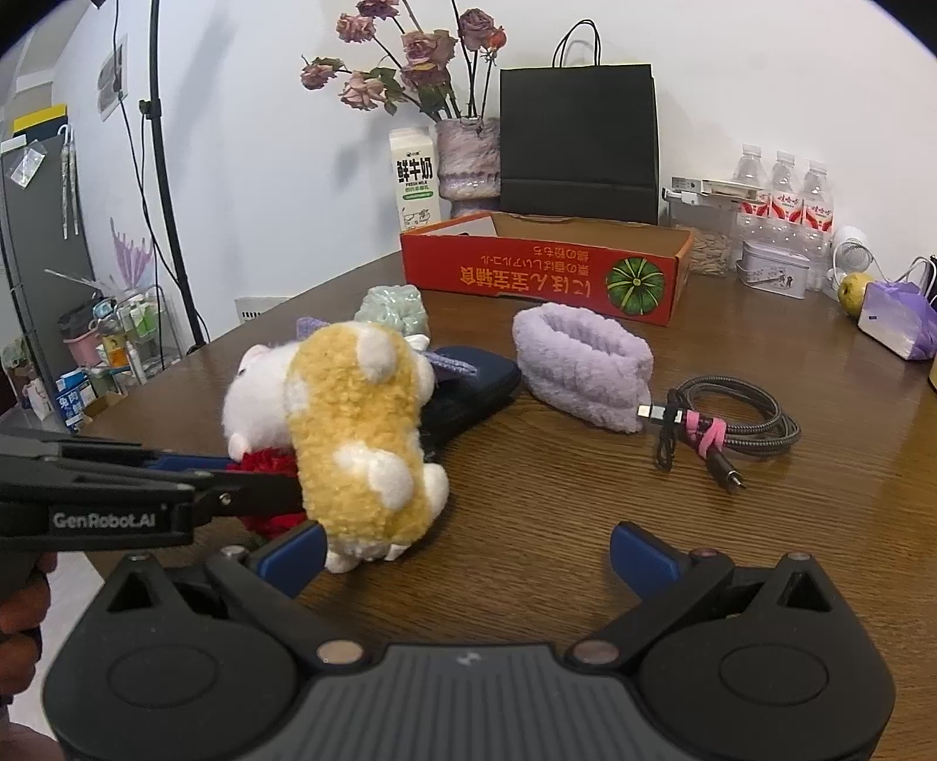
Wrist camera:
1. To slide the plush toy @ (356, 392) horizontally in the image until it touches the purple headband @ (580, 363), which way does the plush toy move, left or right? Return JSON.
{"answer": "right"}
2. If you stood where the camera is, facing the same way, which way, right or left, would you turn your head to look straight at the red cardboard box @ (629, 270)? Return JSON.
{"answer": "right"}
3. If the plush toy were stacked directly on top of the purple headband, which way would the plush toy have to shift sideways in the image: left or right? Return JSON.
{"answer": "right"}
